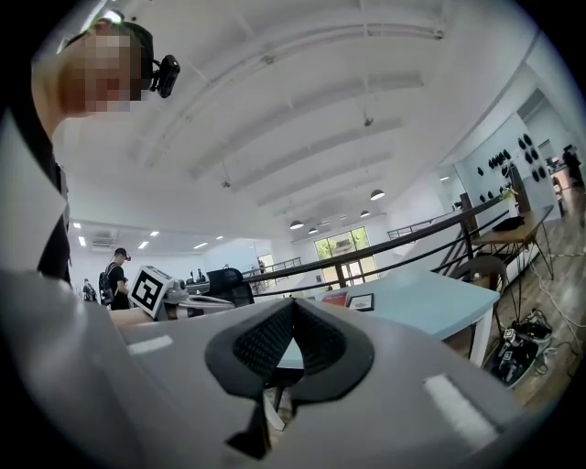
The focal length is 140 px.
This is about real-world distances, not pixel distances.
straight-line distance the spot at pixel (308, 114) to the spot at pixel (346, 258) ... 2.9 meters.
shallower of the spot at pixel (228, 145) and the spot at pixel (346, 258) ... The spot at pixel (346, 258).
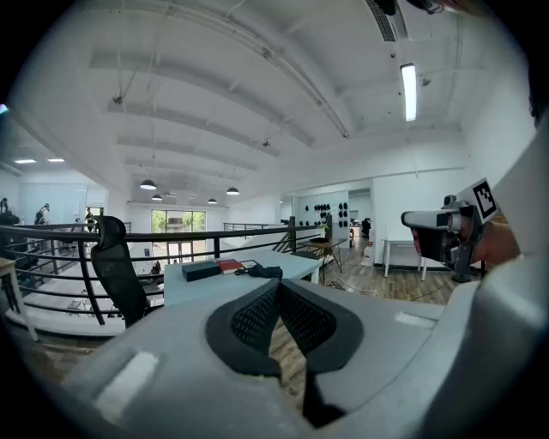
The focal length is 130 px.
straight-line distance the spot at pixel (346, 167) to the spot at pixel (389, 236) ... 2.0 meters.
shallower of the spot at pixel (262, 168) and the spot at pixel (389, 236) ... The spot at pixel (389, 236).
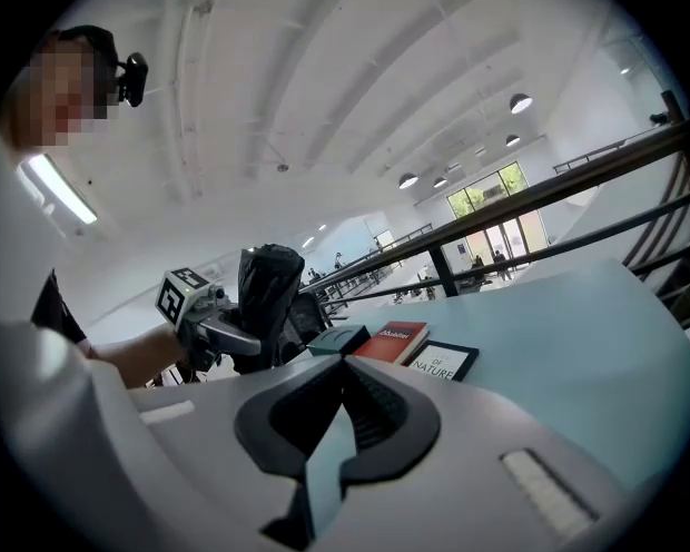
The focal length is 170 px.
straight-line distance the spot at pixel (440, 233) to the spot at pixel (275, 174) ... 3.8 meters.
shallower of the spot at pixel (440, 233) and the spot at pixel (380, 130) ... The spot at pixel (440, 233).
